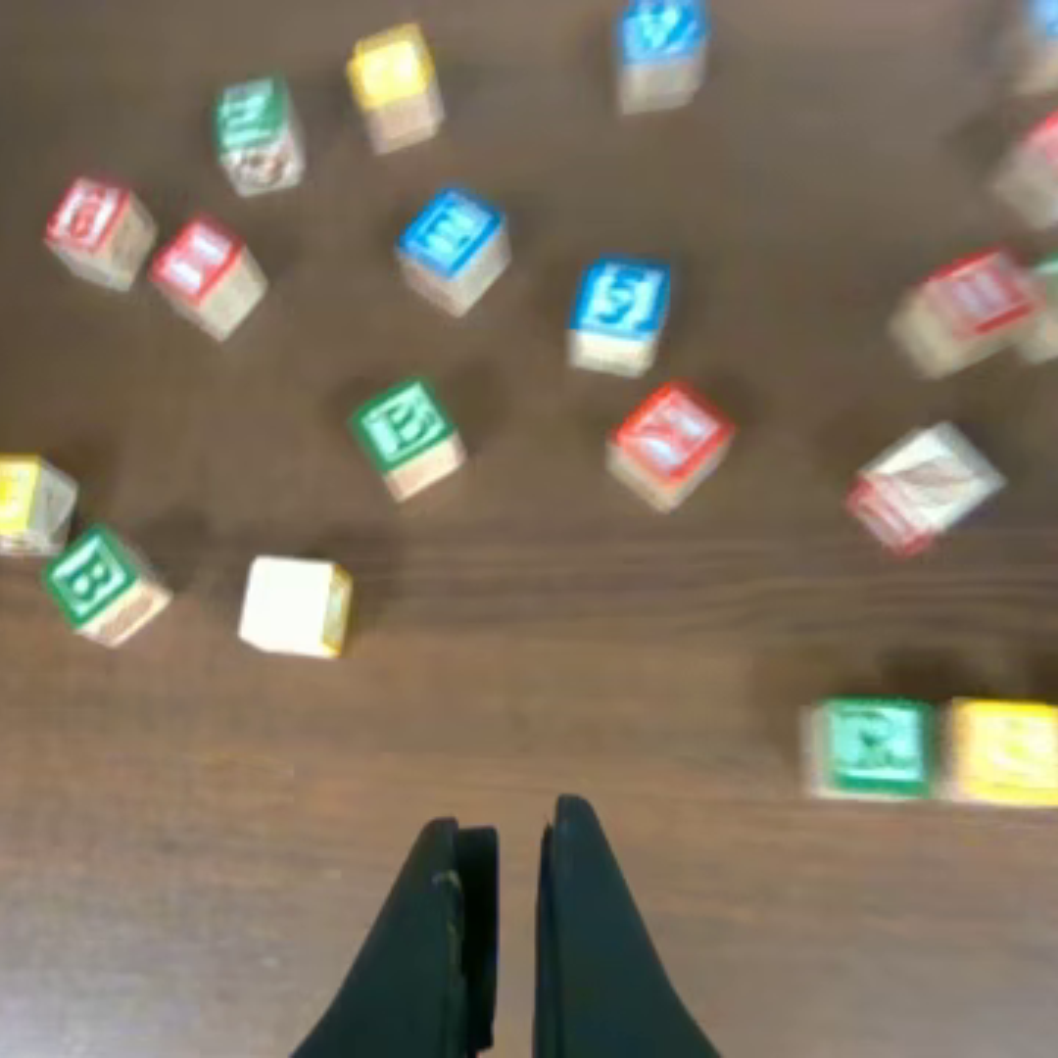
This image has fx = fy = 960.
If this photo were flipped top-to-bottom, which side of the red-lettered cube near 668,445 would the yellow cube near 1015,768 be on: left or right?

right

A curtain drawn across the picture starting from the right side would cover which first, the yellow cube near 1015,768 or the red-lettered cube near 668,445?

the yellow cube

